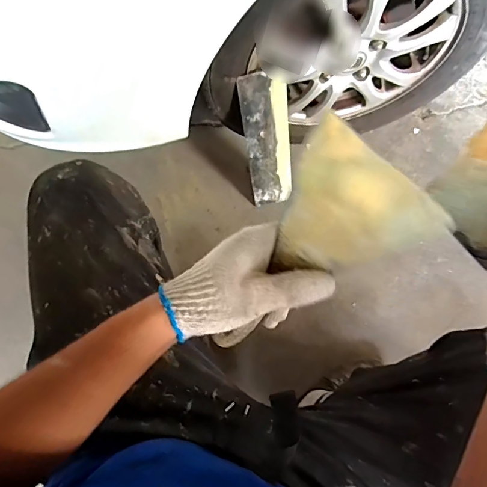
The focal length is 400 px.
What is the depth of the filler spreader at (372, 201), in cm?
29.3
